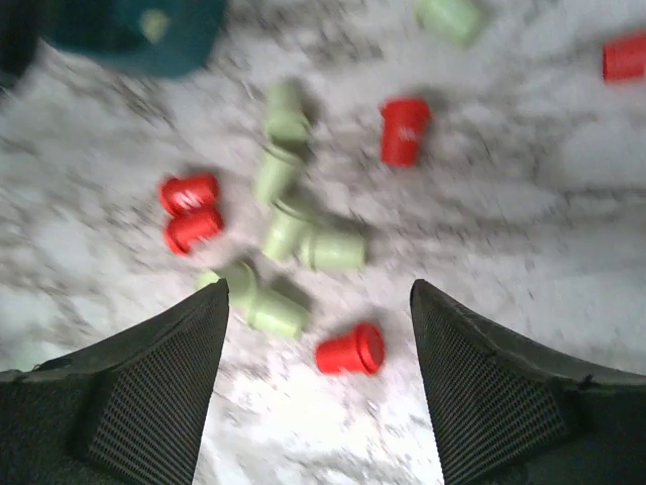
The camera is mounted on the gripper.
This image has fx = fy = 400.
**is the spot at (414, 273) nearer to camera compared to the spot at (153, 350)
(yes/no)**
No

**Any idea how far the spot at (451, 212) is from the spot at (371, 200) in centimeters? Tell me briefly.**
Estimated: 5.8 cm.

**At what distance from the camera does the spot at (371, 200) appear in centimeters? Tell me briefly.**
Estimated at 29.7 cm.

